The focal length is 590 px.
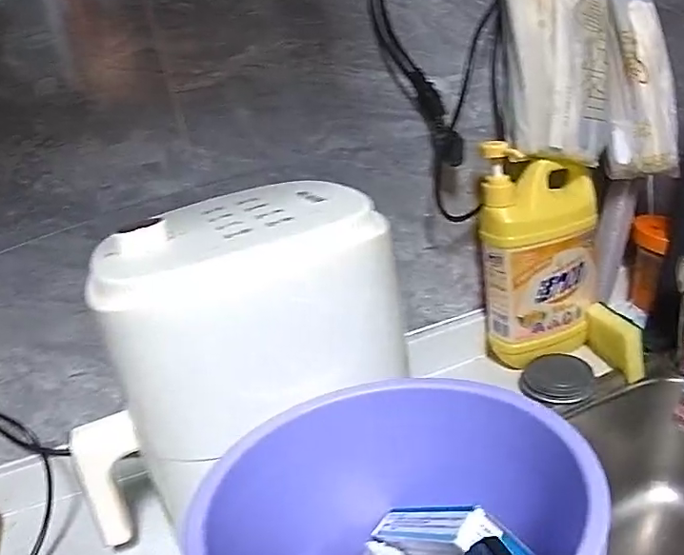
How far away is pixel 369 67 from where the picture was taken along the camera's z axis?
558 millimetres

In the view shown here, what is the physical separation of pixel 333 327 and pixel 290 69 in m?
0.29

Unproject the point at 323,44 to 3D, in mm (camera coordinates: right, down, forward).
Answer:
(-10, -226, 536)

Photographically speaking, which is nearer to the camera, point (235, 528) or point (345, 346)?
point (235, 528)

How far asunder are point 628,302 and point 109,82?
0.68 metres

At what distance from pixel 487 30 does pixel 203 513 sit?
0.56 metres

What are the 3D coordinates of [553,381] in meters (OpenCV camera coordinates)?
(0.228, 0.101, 0.587)

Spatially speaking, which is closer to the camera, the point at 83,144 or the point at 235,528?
the point at 235,528

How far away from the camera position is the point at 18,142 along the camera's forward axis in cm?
45.1

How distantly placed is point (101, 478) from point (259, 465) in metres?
0.18

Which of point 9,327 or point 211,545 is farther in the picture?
point 9,327

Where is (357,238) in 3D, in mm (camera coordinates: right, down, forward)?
(10, -23, 350)

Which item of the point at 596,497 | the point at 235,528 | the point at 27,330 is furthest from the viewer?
the point at 27,330

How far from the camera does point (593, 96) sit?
56.0 centimetres

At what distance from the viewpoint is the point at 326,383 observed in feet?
1.15

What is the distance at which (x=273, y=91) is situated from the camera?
0.53 metres

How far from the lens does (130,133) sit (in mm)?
491

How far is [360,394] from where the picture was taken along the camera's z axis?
0.34 m

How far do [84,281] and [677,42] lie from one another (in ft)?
2.38

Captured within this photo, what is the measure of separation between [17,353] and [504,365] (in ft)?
1.72

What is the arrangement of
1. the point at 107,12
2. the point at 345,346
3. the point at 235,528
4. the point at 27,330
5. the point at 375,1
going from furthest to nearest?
the point at 375,1
the point at 27,330
the point at 107,12
the point at 345,346
the point at 235,528

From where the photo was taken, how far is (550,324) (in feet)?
2.04

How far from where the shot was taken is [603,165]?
645mm
